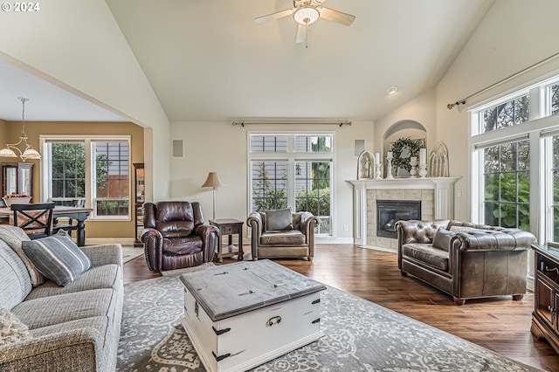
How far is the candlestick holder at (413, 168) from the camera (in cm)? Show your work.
Edge pixels: (413, 157), (413, 177)
Real size ≈ 38.4 cm
Apparent size = 177 - 157 = 20 px
Focal length ≈ 270 px
Distance = focal length × real size / apparent size = 270 × 38.4 / 20 = 518.4 cm
